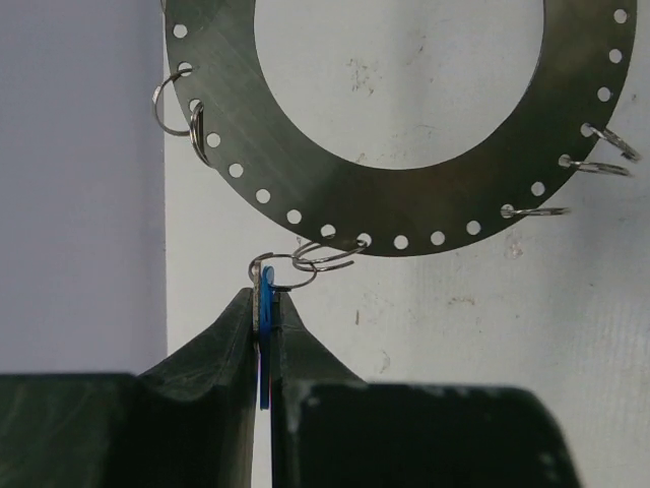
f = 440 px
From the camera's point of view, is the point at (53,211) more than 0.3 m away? yes
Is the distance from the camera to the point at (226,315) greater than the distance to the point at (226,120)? no
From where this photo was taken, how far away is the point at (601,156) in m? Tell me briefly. Somewhere near 0.243 m.
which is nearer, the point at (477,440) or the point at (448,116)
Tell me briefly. Closer: the point at (477,440)
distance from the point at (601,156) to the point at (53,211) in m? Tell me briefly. Somewhere around 0.572 m.
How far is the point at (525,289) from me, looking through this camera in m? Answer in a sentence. Its depth is about 0.274 m.
